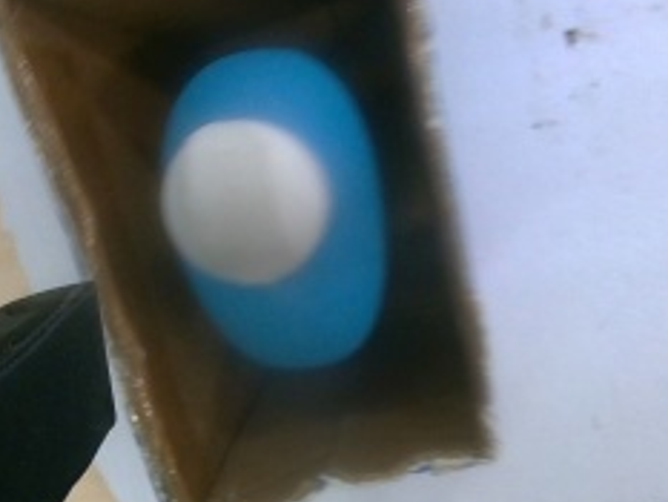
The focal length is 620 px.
Point to the carton, then give the depth in m.
Answer:
(437, 228), 0.315 metres
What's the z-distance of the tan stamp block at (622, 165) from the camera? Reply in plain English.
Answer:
I can't tell, because I don't see any tan stamp block.
